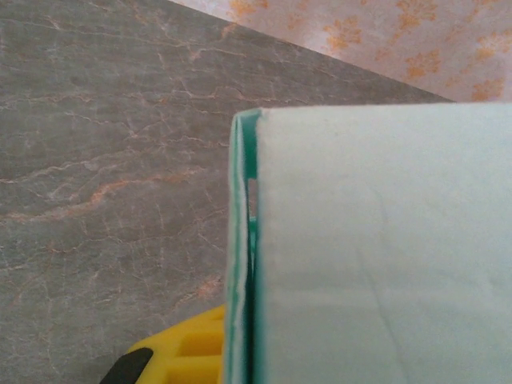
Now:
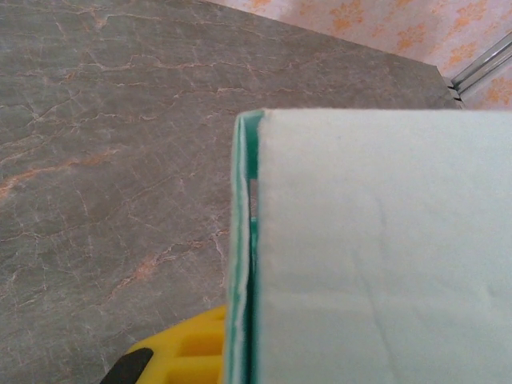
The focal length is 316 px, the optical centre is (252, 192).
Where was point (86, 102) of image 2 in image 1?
[173, 124]
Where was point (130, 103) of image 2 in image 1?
[210, 129]
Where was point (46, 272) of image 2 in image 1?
[122, 275]
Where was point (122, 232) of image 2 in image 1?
[190, 249]
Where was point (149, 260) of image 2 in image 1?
[211, 279]
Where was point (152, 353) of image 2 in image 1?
on the gripper
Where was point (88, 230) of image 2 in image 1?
[162, 242]
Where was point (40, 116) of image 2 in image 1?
[135, 133]
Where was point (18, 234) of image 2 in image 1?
[104, 236]
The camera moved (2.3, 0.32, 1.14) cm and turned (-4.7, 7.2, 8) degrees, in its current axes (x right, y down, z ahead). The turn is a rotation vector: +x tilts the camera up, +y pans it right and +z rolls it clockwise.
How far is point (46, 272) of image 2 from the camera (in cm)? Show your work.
In image 1: (122, 275)
Lens distortion: small
Corrected for the turn = (122, 275) rotated by (4.7, -7.2, -8) degrees = (88, 273)
Parallax in x = 88 - 46 = 42 px
Pixels from centre = 88 - 252 = -164 px
Depth = (focal length * move right - pixels from centre * move ahead) / parallax = (316 * 2.3 - (-164) * 1.14) / 42 = (726.8 - (-186.96)) / 42 = 913.76 / 42 = 21.8 cm
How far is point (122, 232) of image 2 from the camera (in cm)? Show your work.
In image 1: (190, 249)
Lens distortion: small
Corrected for the turn = (190, 249) rotated by (4.7, -7.2, -8) degrees = (156, 235)
Parallax in x = 156 - 122 = 34 px
Pixels from centre = 156 - 252 = -96 px
Depth = (focal length * move right - pixels from centre * move ahead) / parallax = (316 * 2.3 - (-96) * 1.14) / 34 = (726.8 - (-109.44)) / 34 = 836.24 / 34 = 24.6 cm
